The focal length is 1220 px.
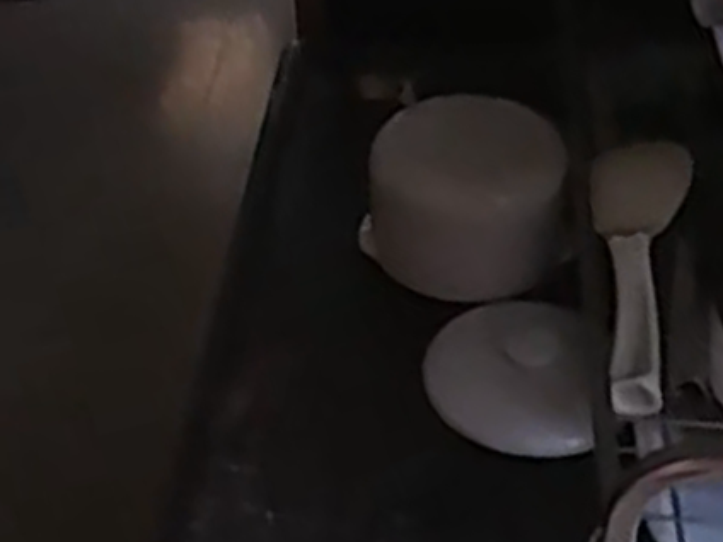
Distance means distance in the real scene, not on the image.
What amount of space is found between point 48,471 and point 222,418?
148.2 centimetres

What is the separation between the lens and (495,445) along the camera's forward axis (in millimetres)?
688

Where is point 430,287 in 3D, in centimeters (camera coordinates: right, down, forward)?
(4.2, 1.0, 77.6)

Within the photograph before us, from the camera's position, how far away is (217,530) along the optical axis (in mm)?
637

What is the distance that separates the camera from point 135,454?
2.100 m

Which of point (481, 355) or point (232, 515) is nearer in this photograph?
point (232, 515)

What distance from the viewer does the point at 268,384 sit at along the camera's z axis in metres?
0.737

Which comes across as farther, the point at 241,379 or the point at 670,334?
the point at 241,379

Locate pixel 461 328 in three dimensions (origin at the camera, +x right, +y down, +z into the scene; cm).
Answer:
(5.8, 3.3, 74.0)

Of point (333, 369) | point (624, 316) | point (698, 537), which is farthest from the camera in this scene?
point (333, 369)

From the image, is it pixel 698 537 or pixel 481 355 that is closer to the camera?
pixel 698 537

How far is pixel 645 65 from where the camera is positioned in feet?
2.846

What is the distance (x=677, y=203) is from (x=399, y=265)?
17.1 centimetres

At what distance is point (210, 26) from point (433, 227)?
6.230 feet

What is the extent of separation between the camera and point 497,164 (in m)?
0.732

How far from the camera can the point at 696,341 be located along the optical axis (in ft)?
2.158

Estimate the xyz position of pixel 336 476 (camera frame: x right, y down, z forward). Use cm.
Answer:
(-1.4, 11.1, 67.6)

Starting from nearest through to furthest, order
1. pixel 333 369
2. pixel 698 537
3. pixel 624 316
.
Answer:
1. pixel 698 537
2. pixel 624 316
3. pixel 333 369

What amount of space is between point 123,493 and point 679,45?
1.400 metres

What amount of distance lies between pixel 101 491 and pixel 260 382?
135.5 cm

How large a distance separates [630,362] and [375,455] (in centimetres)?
14.6

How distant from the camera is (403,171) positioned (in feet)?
2.471

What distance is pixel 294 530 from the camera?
637 mm
